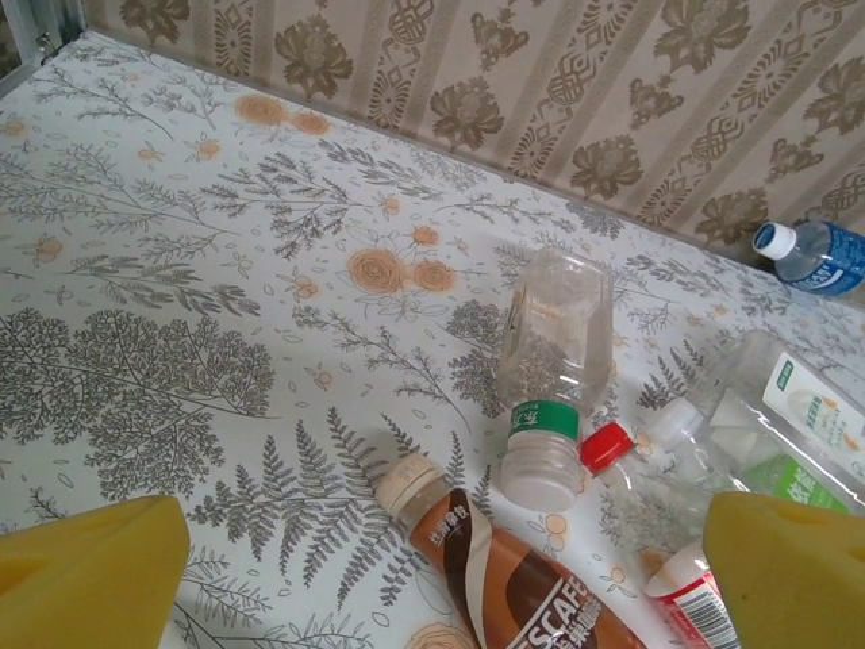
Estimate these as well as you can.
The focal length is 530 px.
### What is the position of the brown-labelled bottle in centimetres, measured from the camera along the axes x right, y down, z forward?
[3.4, 11.5, 21.8]

### In centimetres, what is the displacement from the camera's optical center to the white label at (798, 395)? Use the axes x right, y down, z forward.
[24.0, 4.7, 34.7]

